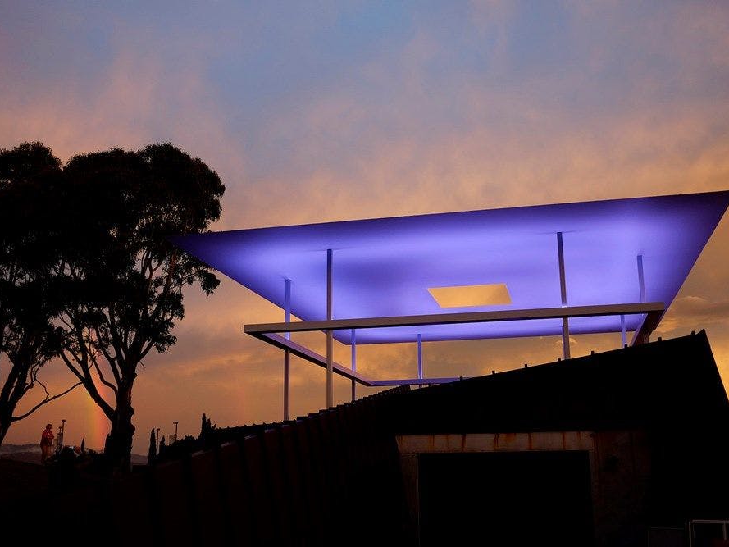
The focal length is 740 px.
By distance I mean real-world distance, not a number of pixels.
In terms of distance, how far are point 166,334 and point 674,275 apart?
16492 mm

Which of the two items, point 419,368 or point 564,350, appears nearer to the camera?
point 564,350

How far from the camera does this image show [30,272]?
25300 millimetres

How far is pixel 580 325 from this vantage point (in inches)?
976

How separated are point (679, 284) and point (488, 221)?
29.5ft

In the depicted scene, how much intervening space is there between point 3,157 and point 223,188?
8456 millimetres

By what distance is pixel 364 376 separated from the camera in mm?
25472

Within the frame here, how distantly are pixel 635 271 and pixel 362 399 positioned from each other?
31.2 feet

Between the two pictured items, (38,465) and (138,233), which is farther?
(138,233)

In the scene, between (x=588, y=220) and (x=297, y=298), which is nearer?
(x=588, y=220)

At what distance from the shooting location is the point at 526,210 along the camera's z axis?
1281cm

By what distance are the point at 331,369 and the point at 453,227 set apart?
401 centimetres

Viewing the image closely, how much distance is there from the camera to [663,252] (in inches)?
627

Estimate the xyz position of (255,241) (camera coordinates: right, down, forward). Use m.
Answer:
(-2.15, -0.63, 14.45)

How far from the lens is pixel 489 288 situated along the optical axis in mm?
19211

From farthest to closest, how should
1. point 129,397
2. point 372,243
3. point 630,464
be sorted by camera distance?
1. point 129,397
2. point 372,243
3. point 630,464

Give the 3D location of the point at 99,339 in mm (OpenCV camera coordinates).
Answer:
(-9033, 2266, 24951)

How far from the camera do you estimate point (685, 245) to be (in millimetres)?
15383

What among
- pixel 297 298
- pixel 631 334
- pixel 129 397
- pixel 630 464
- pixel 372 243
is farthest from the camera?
pixel 631 334

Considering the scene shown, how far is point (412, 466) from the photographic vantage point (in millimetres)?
13618

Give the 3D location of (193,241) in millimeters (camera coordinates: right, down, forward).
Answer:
(-3409, -636, 14579)

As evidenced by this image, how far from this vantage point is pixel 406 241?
14.5 m

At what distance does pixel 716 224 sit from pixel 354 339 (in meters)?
11.9
